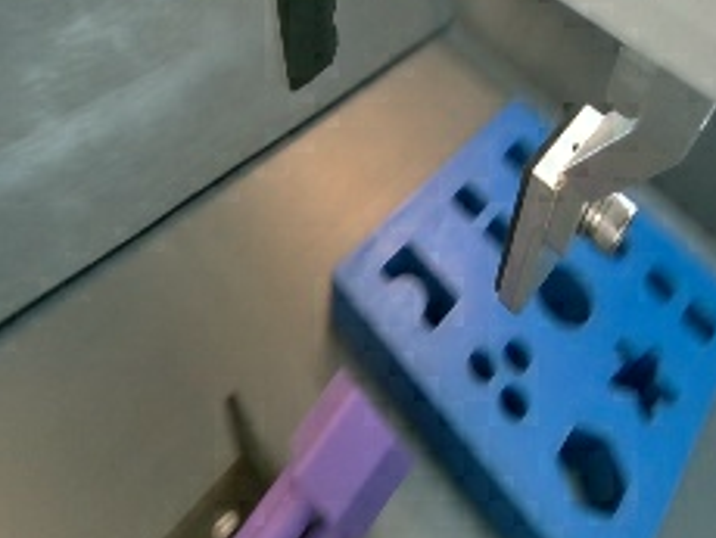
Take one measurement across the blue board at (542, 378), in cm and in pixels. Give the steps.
True size ≈ 23.9 cm
Edges: (449, 468), (683, 245)
Apparent size = √((683 − 449)² + (468 − 245)²) = 323 px
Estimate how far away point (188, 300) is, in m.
0.371
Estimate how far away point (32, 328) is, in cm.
34.6
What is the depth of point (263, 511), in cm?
23.6
